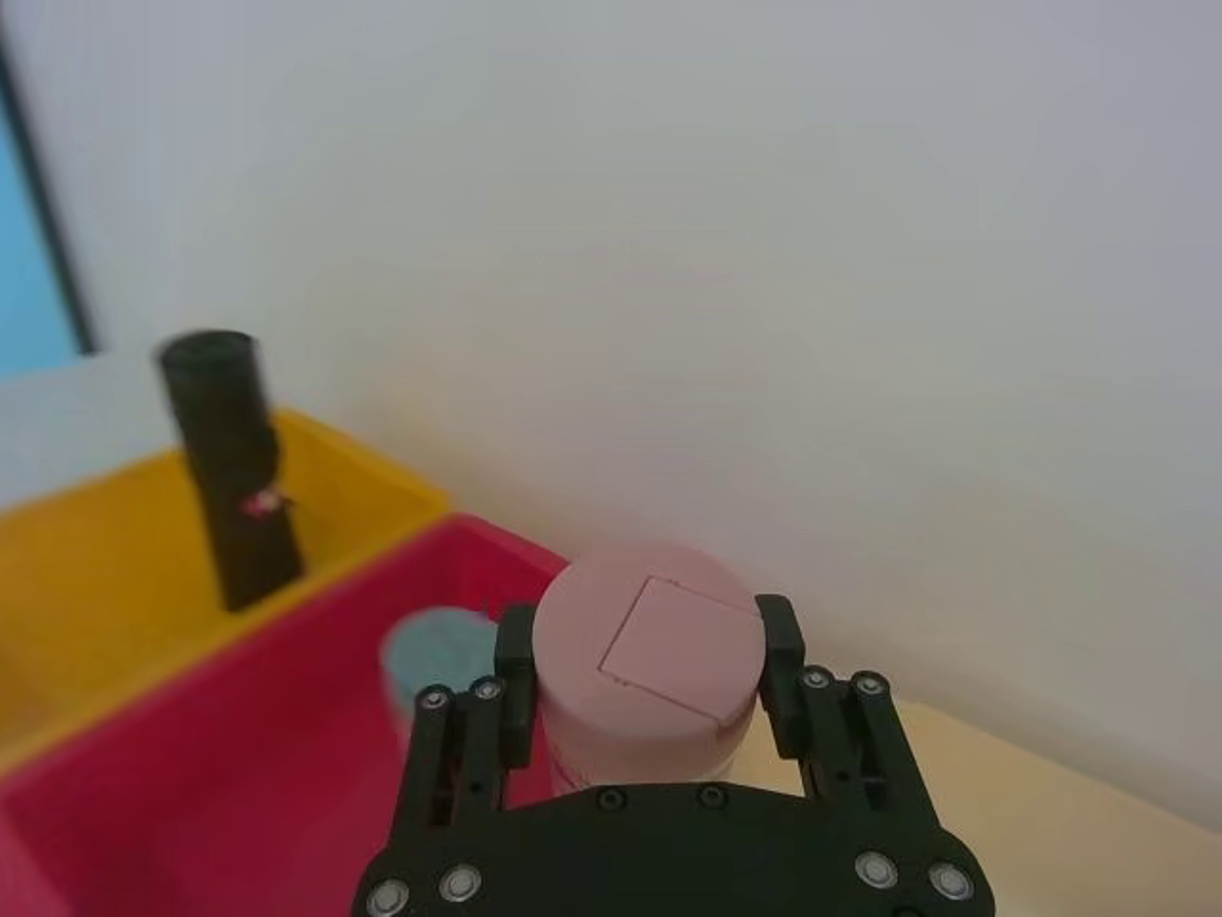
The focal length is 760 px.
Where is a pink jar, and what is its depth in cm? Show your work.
Pixel: (644, 665)
Edges: (535, 664), (762, 664)
Span in the image = 762 - 535 = 227 px
Real span ≈ 4.6 cm
Depth = focal length * real span / span in the image = 760 * 4.6 / 227 = 15.4 cm
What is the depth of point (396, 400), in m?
0.541
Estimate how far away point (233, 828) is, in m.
0.329
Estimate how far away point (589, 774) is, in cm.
15.4
